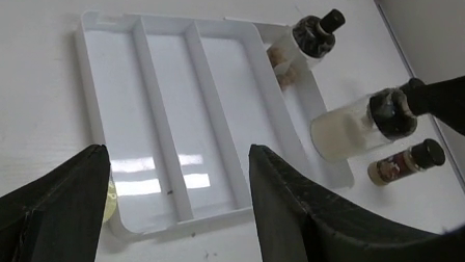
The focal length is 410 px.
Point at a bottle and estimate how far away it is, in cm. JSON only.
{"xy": [422, 156], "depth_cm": 55.3}
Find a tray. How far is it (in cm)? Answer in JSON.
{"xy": [183, 92], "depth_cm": 52.8}
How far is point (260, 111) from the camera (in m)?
0.57
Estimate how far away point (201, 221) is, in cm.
44.8
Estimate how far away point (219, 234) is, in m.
0.46
